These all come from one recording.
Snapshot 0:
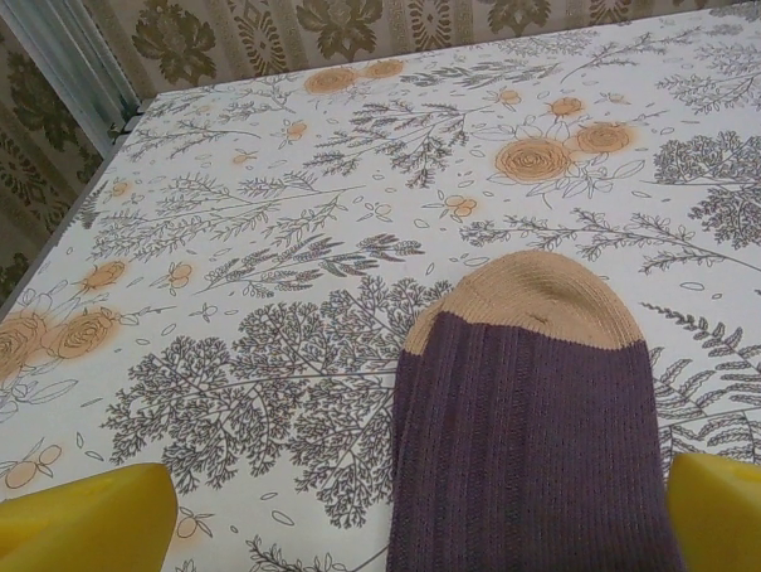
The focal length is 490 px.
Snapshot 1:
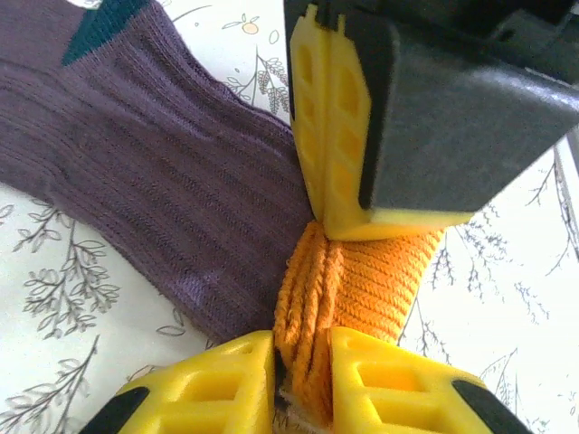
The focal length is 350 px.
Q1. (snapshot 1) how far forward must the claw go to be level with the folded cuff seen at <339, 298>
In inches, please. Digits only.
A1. 0.4

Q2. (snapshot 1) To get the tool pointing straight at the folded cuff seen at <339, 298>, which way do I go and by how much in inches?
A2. 0.4 right, 0.3 up

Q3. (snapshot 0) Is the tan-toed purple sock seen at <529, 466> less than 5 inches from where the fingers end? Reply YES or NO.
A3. YES.

